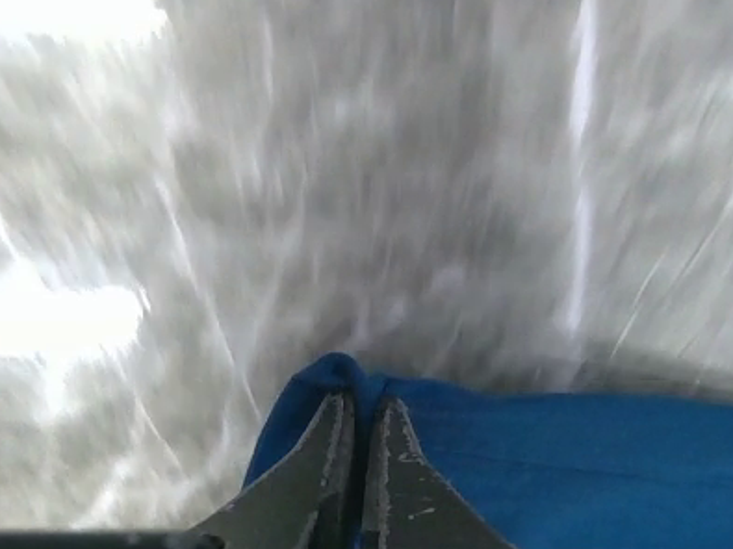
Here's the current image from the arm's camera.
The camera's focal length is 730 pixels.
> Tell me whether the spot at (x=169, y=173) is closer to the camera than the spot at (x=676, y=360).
Yes
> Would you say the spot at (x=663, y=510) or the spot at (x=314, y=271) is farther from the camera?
The spot at (x=663, y=510)
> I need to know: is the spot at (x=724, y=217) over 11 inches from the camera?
No
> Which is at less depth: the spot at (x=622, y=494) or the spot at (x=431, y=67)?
The spot at (x=431, y=67)
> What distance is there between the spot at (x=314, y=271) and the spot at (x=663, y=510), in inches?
5 inches
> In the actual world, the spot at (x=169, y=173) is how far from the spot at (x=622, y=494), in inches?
6 inches
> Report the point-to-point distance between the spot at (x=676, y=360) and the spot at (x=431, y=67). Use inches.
4 inches
